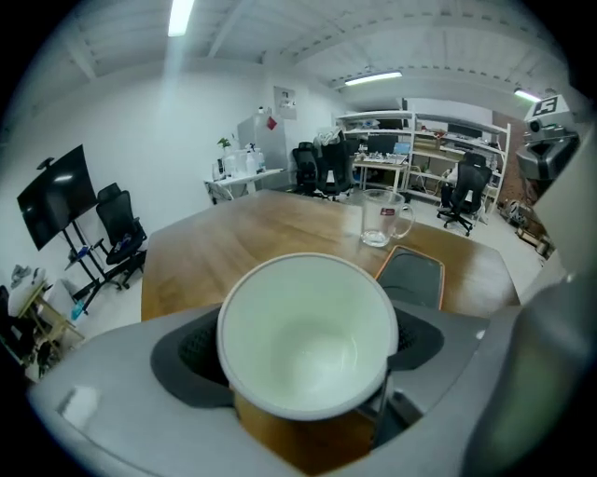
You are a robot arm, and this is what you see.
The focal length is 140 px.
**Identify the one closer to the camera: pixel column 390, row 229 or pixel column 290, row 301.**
pixel column 290, row 301

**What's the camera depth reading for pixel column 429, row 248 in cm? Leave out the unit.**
24.7

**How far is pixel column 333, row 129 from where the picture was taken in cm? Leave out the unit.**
138.1

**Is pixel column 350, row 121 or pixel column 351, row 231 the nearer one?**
pixel column 351, row 231

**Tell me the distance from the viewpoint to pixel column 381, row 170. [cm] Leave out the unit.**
328.5

